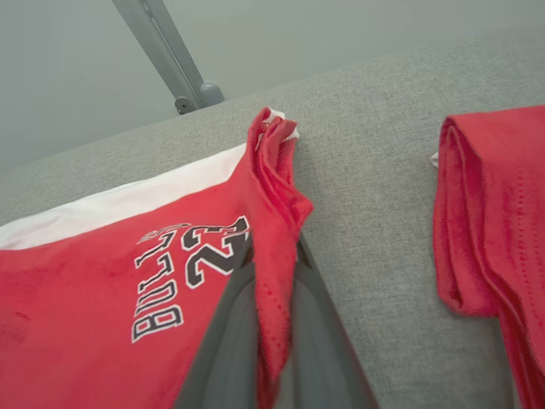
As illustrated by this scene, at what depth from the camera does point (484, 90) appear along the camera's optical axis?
0.190m

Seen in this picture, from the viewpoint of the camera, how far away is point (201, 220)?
15.0 centimetres

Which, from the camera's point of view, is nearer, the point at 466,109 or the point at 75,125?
the point at 466,109

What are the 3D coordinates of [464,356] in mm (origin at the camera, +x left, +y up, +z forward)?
(-75, -59, 108)

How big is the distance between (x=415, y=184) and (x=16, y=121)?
0.816 m

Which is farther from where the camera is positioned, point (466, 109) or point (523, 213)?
point (466, 109)

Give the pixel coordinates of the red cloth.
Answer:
[271,284]

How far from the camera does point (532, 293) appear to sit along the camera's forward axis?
0.307 feet

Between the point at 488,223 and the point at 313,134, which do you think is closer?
the point at 488,223

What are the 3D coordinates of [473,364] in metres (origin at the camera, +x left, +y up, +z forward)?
(-0.077, -0.061, 0.106)

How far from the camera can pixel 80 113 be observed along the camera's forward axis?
593 millimetres

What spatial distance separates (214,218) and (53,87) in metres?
0.620

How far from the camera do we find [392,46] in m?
0.505

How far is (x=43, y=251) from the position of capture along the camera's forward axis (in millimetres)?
164

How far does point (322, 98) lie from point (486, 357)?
0.198 metres

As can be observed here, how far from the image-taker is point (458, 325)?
114 mm

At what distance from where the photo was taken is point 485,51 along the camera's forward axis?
0.222 meters

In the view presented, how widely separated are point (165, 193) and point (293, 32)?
438 mm
